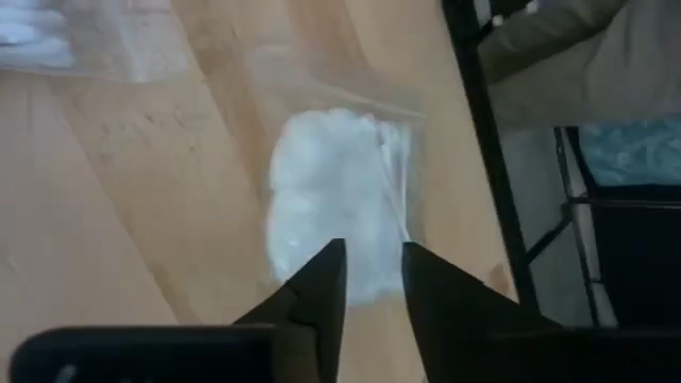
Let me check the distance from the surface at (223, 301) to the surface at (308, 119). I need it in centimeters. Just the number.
8
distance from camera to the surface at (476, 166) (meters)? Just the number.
0.22
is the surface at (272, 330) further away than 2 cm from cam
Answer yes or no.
yes
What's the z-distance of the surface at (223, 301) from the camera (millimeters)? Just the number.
138
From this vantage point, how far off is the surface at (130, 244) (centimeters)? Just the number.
12
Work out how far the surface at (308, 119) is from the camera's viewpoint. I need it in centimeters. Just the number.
15
